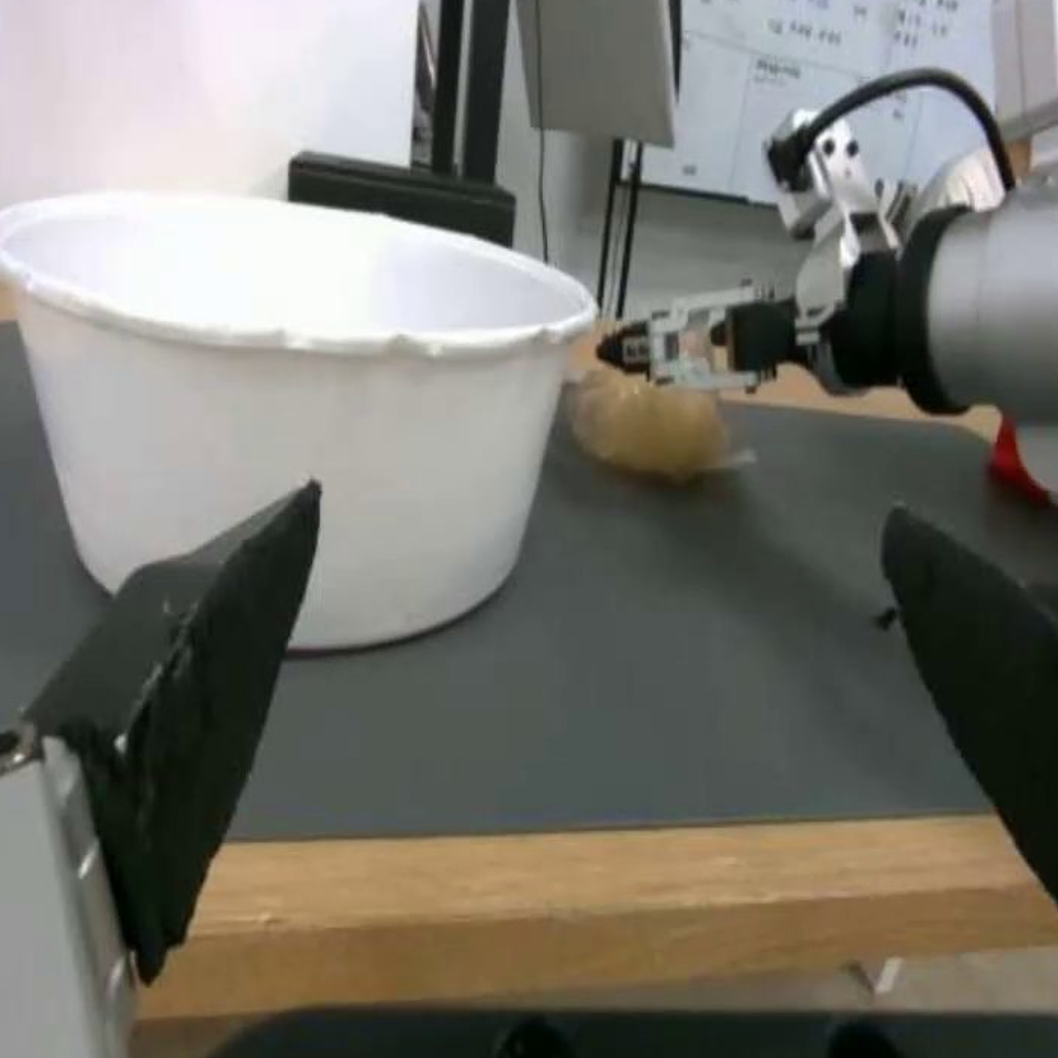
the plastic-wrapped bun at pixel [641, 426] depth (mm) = 442
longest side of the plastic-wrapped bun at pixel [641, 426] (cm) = 9.8
